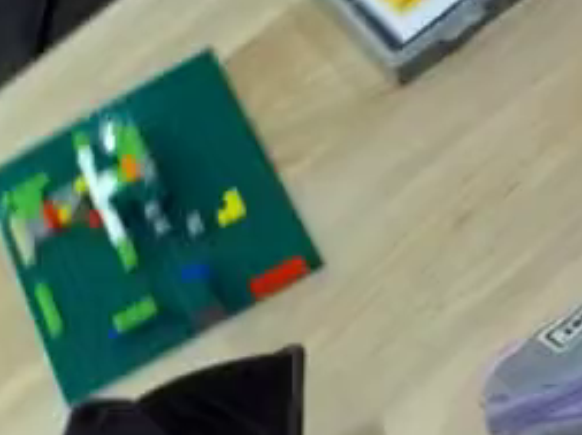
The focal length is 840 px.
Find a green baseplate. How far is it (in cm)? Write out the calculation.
Position in the image: (196, 272)
Edges: (23, 290), (266, 158)
Apparent size = sqrt((266 - 23)**2 + (290 - 158)**2) = 277 px
True size ~ 16.1 cm
Depth = focal length * true size / apparent size = 840 * 16.1 / 277 = 48.8 cm
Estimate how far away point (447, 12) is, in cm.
44.4
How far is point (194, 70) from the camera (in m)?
0.508
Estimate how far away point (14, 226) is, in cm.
50.2
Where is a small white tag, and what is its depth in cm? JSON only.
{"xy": [564, 334], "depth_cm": 35.8}
